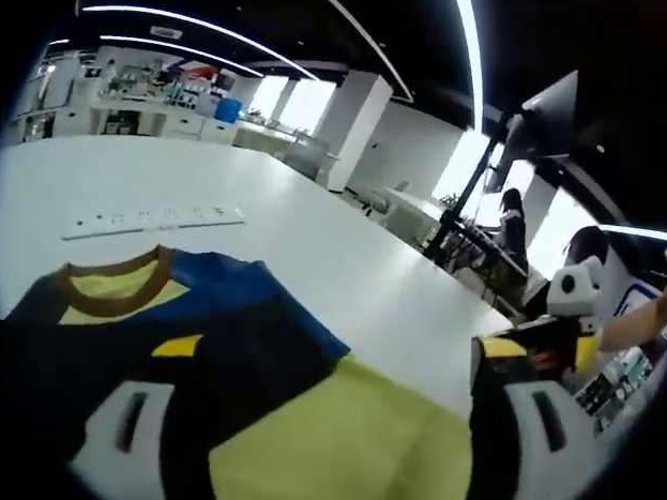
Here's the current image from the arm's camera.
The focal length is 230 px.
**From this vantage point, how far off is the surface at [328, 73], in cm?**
approximately 429.9cm

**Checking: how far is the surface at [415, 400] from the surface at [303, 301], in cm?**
approximately 16.4cm

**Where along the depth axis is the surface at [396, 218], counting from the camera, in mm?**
approximately 2347mm

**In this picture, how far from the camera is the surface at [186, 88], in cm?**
approximately 353.1cm

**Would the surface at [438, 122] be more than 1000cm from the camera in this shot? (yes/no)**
no

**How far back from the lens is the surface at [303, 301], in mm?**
approximately 249mm

